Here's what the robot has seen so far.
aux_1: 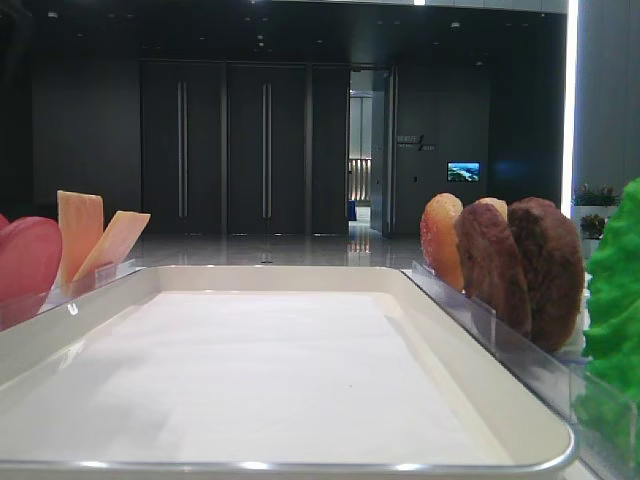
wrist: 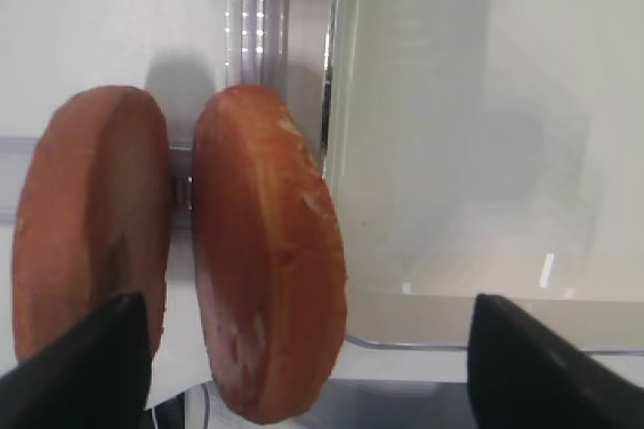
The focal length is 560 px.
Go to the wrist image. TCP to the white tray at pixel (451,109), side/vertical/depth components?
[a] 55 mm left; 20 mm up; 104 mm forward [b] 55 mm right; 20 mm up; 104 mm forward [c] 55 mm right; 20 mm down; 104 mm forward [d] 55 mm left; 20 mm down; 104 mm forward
b
